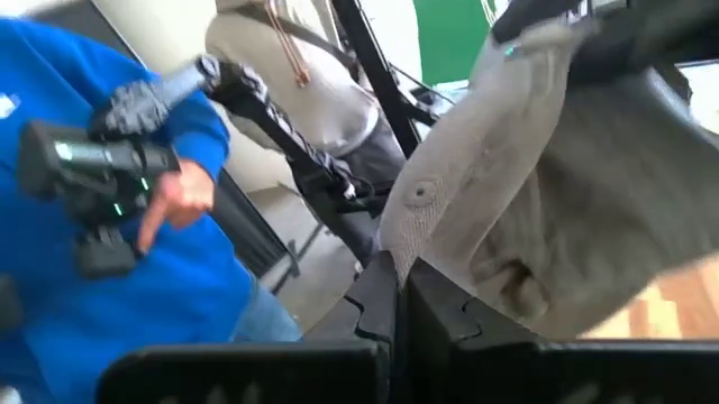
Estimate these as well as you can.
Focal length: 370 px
- the spot at pixel (361, 313) z distance from camera: 6.7 centimeters
- the spot at pixel (558, 254) distance to camera: 16.1 centimeters
- depth reading for the spot at pixel (647, 313): 41.8 centimeters
